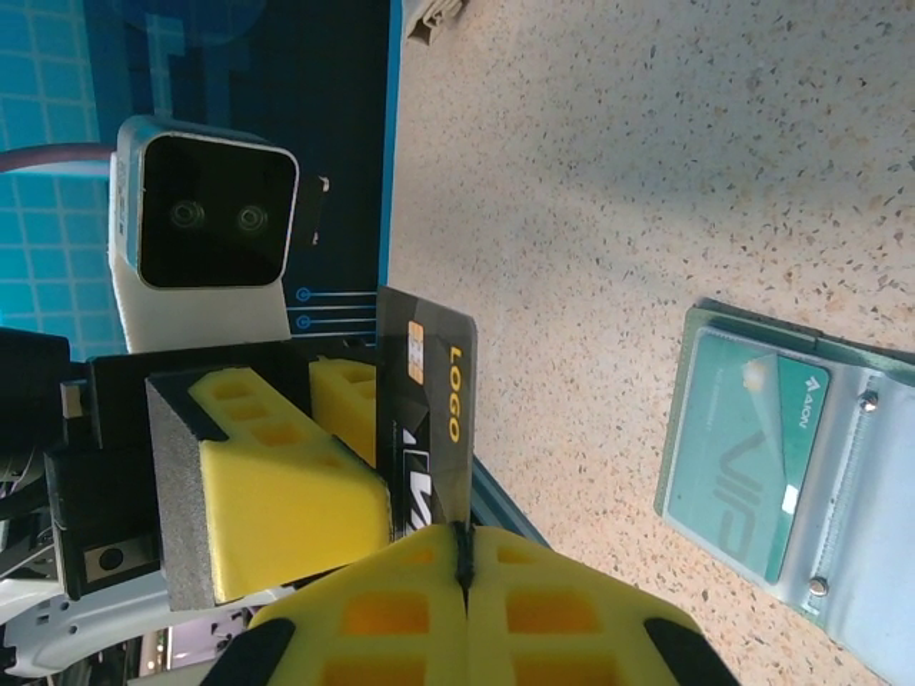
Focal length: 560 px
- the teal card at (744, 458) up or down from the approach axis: down
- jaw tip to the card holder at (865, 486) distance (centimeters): 15.7
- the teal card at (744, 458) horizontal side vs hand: right
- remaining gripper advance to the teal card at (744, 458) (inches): 4.3
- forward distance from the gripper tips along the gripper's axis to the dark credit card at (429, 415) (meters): 0.013
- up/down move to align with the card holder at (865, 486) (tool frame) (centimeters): 4.8 down
